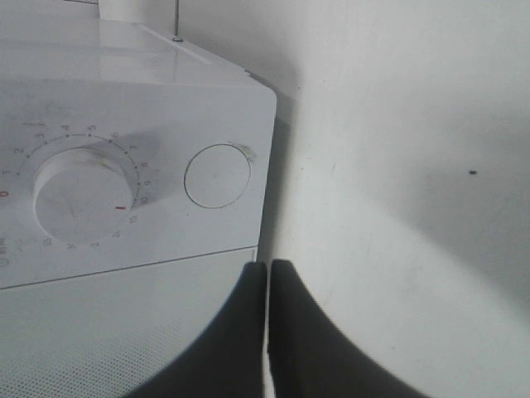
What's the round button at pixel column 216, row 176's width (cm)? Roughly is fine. 3 centimetres, roughly.
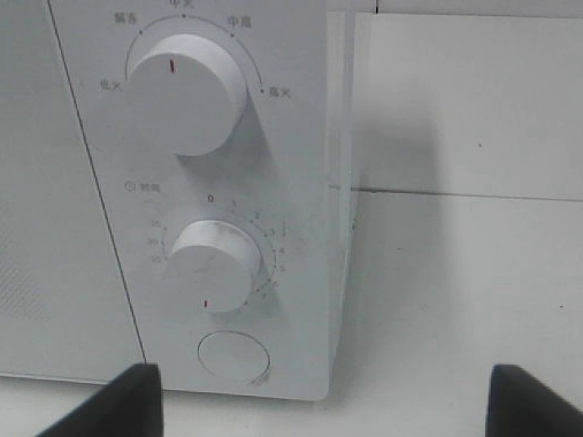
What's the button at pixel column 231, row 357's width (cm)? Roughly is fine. 4 centimetres, roughly.
